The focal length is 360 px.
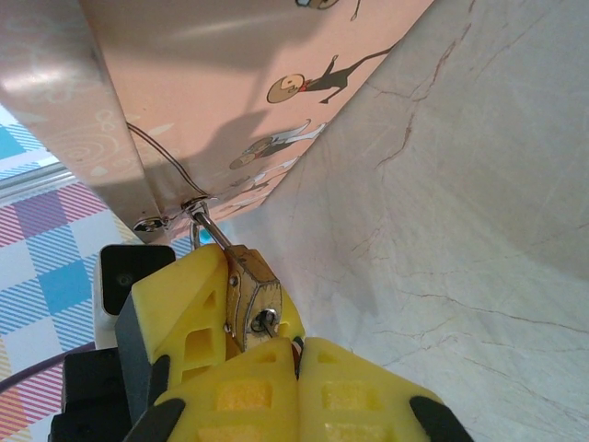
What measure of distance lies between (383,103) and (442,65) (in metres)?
0.03

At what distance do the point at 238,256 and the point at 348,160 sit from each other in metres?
0.06

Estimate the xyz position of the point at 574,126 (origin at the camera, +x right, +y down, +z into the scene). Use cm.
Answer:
(5.4, -1.8, 6.7)

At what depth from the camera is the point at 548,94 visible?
2.72 inches

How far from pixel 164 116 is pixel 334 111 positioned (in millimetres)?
69

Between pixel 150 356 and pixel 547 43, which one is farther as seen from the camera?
pixel 150 356

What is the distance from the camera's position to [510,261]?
92mm

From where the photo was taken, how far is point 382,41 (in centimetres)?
9.1

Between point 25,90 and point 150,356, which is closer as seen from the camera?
point 25,90

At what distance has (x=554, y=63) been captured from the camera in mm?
66

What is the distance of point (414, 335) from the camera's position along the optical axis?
150 mm

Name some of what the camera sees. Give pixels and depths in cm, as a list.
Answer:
- brass padlock (252, 293): 10.8 cm
- thin dark key (269, 323): 11.5 cm

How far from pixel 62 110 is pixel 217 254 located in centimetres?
7.0

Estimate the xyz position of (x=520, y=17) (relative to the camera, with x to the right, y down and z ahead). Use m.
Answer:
(0.044, -0.039, 0.068)

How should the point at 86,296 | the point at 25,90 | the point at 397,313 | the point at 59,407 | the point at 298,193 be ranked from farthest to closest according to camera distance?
the point at 86,296
the point at 59,407
the point at 298,193
the point at 397,313
the point at 25,90

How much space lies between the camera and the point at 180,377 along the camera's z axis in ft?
0.37

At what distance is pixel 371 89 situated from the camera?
0.11m

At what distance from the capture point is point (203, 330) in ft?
0.39
